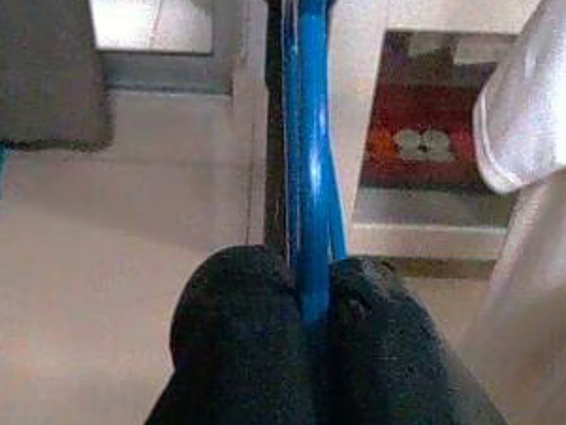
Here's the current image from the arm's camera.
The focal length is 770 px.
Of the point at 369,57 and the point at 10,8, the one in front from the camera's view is the point at 369,57.
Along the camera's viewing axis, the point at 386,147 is 1.098 m out.
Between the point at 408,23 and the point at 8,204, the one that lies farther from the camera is the point at 8,204.
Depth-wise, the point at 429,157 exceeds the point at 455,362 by 1.031 m.
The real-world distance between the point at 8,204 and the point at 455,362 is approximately 1.166 m.
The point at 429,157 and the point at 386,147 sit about 0.064 m from each other.
